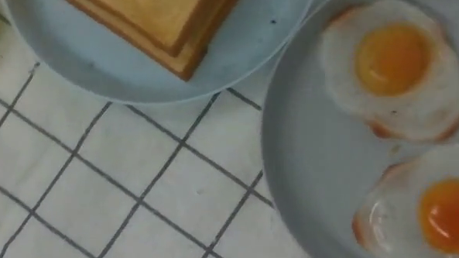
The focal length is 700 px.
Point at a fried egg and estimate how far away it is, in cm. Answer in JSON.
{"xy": [385, 51], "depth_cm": 37.9}
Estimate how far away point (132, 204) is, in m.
0.391
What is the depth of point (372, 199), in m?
0.375
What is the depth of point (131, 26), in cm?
38.7
